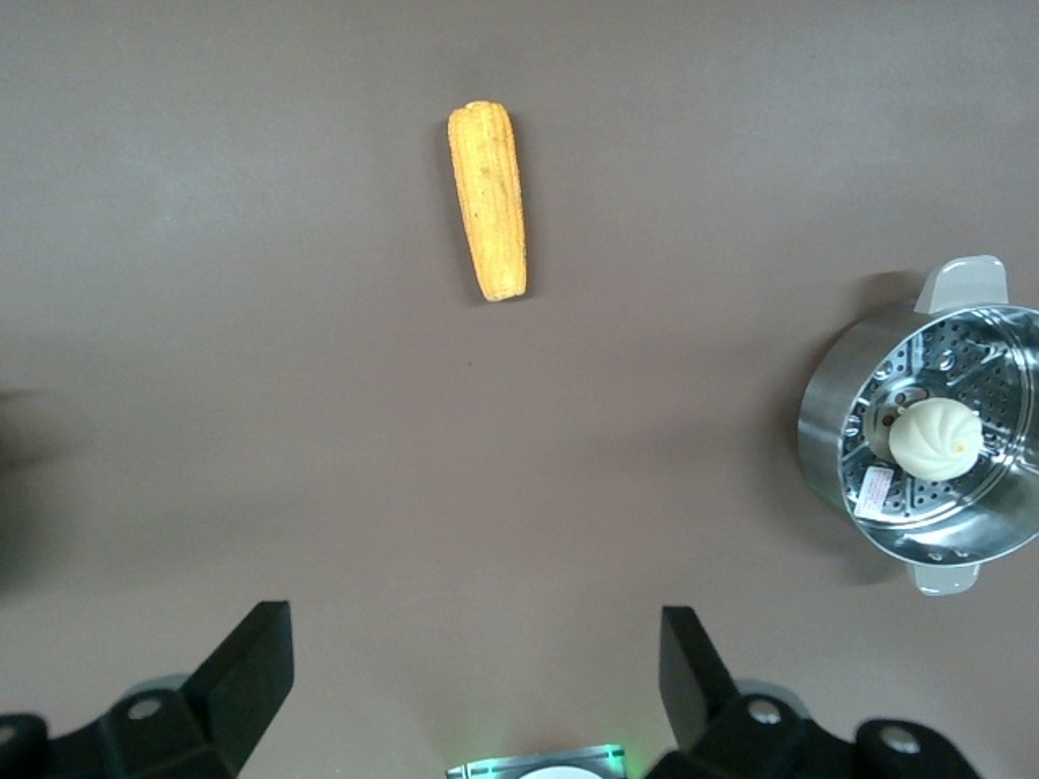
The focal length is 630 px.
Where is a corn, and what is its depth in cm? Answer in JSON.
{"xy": [481, 138], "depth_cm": 48.6}
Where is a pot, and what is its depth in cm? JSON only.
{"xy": [958, 344], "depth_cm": 59.4}
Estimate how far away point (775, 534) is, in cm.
63.4
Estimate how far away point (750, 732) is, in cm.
9.9
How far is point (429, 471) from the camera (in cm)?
59.6
